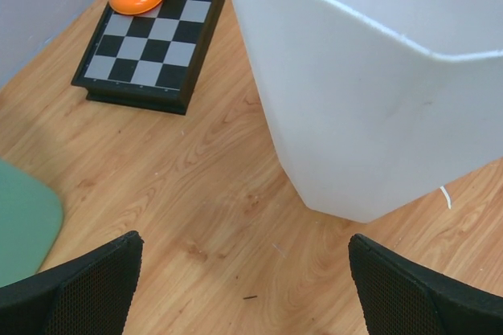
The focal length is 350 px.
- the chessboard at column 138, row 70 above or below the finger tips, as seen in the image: above
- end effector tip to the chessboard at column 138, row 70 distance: 38.5 centimetres
